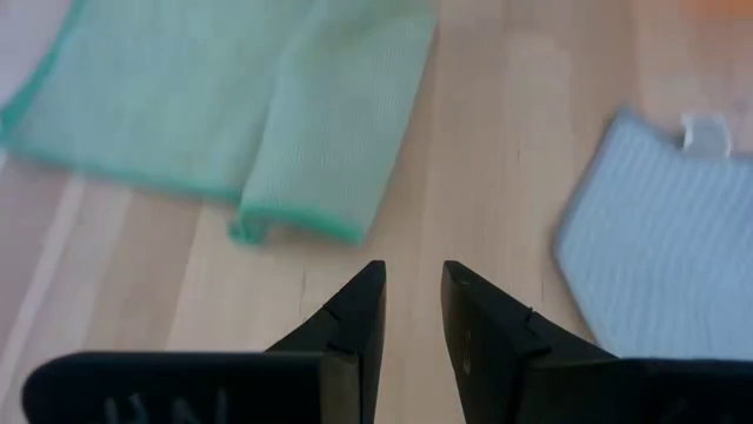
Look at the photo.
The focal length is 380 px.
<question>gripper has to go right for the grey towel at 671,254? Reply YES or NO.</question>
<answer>YES</answer>
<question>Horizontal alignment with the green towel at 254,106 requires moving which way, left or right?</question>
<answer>Going by the photo, left.</answer>
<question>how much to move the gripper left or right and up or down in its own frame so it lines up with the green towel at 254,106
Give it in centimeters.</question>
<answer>Move 9.5 cm left and 3.7 cm up.</answer>
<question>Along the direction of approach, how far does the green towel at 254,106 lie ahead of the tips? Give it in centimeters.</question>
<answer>16.9 cm along the approach axis.</answer>
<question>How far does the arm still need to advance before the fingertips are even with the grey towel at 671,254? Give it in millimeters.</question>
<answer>103 mm ahead.</answer>
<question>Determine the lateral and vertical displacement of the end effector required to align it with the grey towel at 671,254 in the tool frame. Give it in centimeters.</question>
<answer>Shift 16.0 cm right and 4.1 cm down.</answer>
